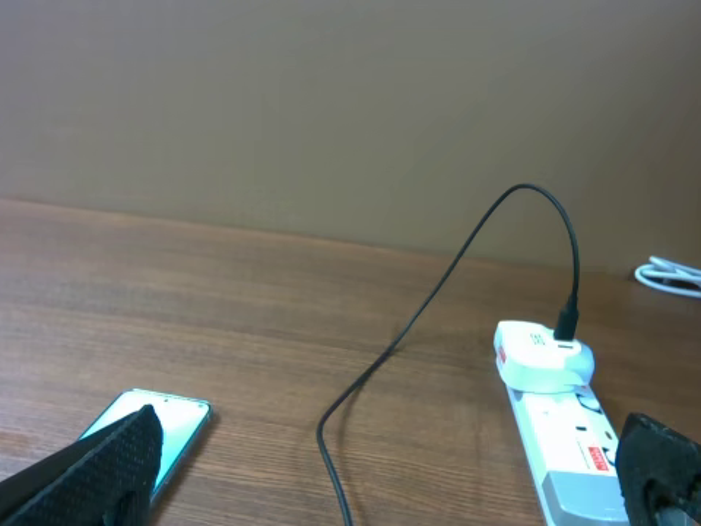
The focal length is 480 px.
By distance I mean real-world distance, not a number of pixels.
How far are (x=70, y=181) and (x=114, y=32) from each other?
0.694ft

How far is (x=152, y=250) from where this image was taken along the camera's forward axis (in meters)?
0.576

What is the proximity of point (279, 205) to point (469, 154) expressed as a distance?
0.253 m

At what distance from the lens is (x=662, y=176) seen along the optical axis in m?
0.545

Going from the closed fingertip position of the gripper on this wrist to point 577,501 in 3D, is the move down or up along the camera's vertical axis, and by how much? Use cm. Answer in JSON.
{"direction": "down", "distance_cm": 10.5}

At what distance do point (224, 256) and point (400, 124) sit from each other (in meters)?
0.263

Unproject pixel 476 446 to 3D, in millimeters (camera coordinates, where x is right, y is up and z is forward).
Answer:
(90, -130, 329)

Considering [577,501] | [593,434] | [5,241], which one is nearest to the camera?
[577,501]

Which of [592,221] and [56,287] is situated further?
[592,221]

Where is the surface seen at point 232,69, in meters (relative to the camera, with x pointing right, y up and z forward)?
(-0.136, 0.227, 0.566)

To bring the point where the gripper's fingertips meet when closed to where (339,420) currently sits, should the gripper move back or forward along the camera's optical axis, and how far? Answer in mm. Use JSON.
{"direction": "forward", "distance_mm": 252}

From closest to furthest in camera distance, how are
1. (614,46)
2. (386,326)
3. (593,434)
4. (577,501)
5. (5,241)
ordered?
1. (577,501)
2. (593,434)
3. (386,326)
4. (614,46)
5. (5,241)

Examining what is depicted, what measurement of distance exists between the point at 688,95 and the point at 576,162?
138 millimetres

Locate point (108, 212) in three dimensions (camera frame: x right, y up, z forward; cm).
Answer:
(-32.7, 6.9, 67.2)

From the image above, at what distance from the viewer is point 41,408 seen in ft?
1.128

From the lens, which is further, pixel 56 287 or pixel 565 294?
pixel 565 294

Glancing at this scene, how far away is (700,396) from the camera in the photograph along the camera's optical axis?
1.280 feet

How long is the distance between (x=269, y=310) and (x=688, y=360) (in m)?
0.418

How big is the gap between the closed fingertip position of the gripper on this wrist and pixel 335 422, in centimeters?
26.3

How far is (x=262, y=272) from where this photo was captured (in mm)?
545

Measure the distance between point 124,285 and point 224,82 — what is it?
26.1 centimetres

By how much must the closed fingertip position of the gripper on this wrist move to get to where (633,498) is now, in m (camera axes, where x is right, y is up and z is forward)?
(0.046, -0.010, -0.010)

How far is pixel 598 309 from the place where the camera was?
518 millimetres

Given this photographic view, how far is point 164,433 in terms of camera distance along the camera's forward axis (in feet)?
1.047

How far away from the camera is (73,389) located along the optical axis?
1.186 feet

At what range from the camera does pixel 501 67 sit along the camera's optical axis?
1.705 feet

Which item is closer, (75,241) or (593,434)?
(593,434)
